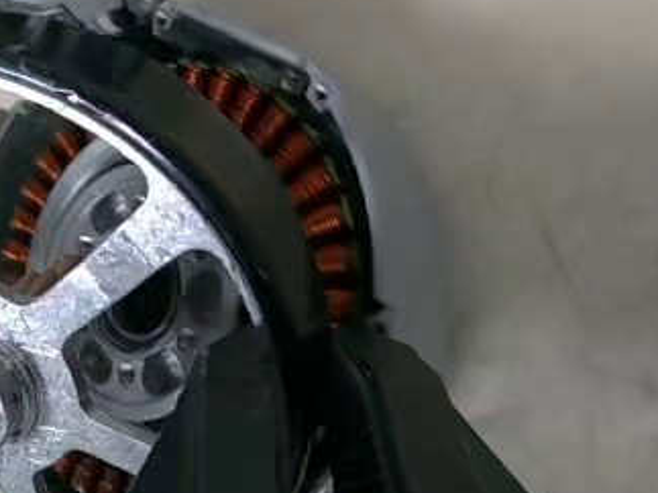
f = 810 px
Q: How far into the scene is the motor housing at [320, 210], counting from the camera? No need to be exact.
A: Maybe 0.12 m.
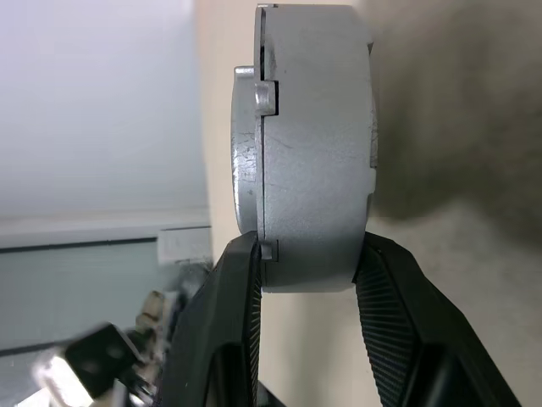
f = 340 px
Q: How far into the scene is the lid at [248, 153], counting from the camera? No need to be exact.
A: Maybe 0.09 m.
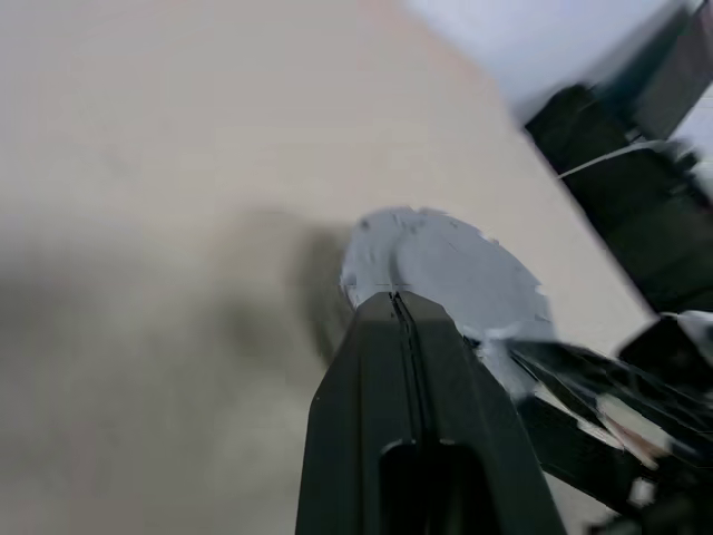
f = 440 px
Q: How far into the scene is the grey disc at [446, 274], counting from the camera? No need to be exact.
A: Maybe 0.16 m.
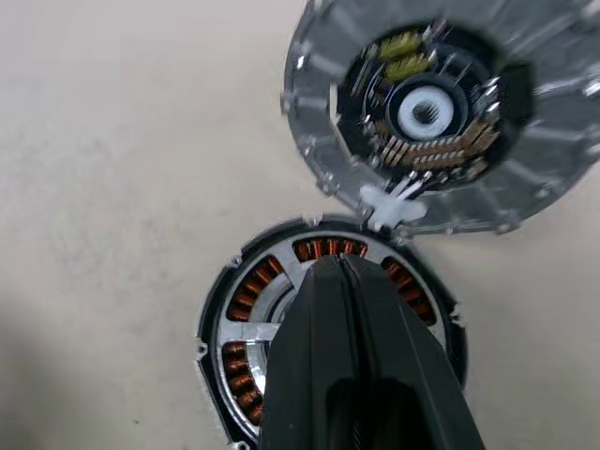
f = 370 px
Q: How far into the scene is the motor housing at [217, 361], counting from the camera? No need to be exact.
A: Maybe 0.10 m.
